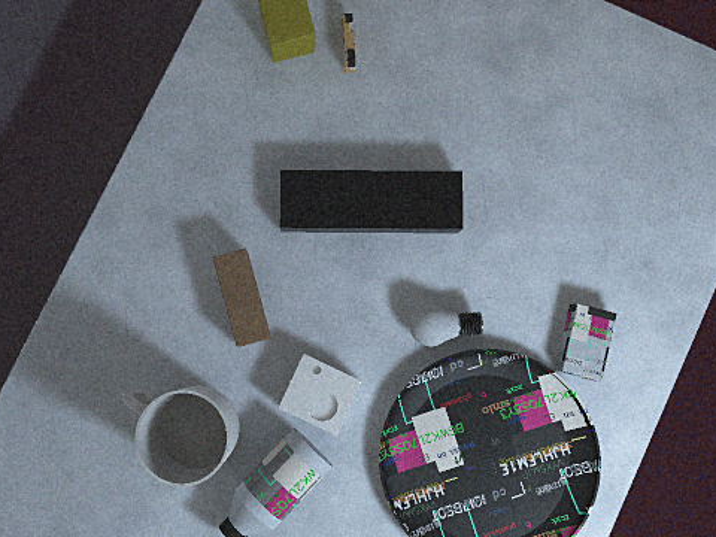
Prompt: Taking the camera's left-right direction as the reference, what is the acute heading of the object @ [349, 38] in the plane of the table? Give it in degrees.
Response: 87 deg

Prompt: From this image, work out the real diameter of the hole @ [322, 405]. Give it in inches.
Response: 1.3 inches

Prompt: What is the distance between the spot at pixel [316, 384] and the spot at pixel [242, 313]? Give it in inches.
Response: 4.3 inches

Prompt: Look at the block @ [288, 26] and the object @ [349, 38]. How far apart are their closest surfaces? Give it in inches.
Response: 1.3 inches

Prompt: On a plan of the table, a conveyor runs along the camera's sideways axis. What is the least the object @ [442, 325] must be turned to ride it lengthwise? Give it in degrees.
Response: 3 deg

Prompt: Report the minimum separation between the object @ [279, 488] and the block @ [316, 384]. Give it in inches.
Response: 0.5 inches

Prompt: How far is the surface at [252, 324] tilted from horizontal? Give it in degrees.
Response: 0 deg

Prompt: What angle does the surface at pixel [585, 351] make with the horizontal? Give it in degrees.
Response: 0 deg

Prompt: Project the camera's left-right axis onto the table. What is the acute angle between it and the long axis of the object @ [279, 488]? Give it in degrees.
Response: 47 deg

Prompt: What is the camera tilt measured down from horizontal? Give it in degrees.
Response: 83 deg

